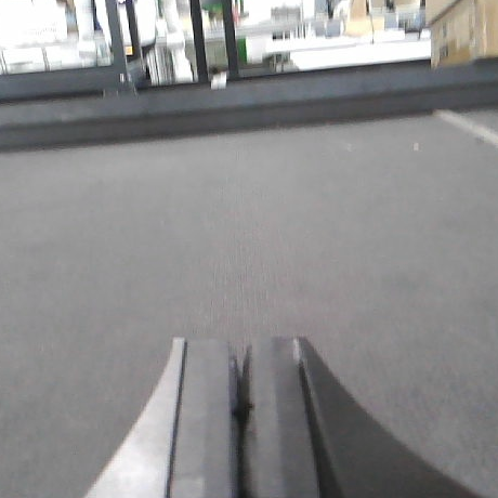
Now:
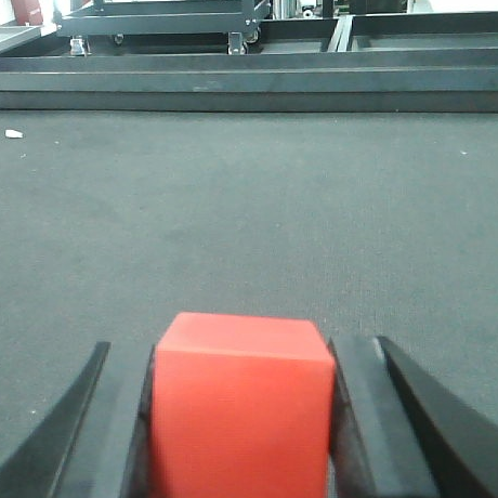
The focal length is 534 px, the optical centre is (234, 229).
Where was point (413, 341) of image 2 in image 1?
[329, 301]
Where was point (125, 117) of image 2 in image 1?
out of view
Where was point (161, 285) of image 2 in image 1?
[16, 295]
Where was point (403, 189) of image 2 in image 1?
[295, 179]
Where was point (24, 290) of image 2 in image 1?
out of view
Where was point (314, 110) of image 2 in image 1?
[195, 132]
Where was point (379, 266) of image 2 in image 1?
[280, 242]
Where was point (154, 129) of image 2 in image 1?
[17, 162]
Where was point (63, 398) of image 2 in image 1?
on the gripper
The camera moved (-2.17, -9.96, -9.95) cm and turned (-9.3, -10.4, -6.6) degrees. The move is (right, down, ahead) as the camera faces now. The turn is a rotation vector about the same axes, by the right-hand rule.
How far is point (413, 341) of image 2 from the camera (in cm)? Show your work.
Same point in image 1: (329, 301)
Lens distortion: small
Without the rotation = (329, 301) rotated by (9.3, 10.4, 6.6) degrees = (428, 232)
Shift in y = 232 - 341 = -109 px
Pixels from centre = 232 - 229 = 3 px
Depth = (focal length * move down - pixels from centre * move ahead) / shift = (534 * (-9.96) - 3 * (-9.95)) / (-109) = (-5318.64 - (-29.85)) / (-109) = -5288.79 / (-109) = 48.5 cm
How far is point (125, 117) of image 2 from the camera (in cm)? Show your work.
Same point in image 1: out of view, so can't triangulate
Depth ~ 106.8 cm
